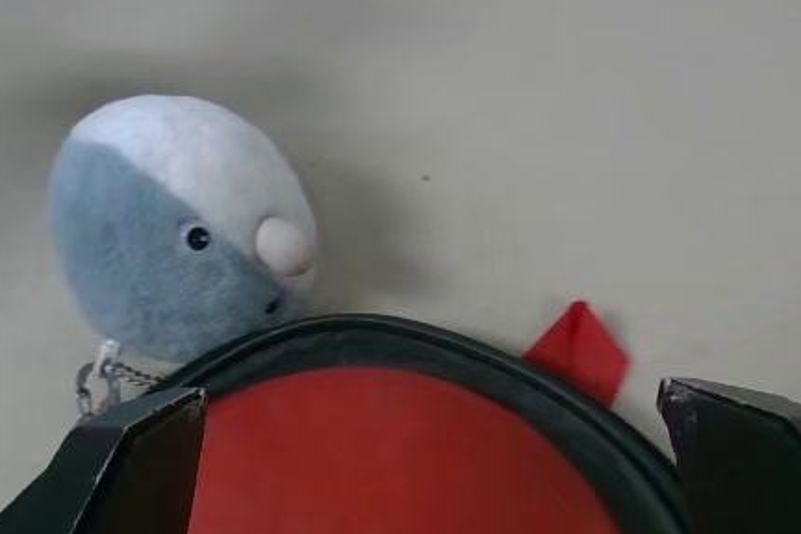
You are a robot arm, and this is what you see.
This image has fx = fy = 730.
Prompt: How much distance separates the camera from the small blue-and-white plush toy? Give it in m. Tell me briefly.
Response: The small blue-and-white plush toy lies at roughly 0.180 metres from the camera.

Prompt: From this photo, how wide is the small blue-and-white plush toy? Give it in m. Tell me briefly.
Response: Edge to edge, the small blue-and-white plush toy spans 0.066 metres.

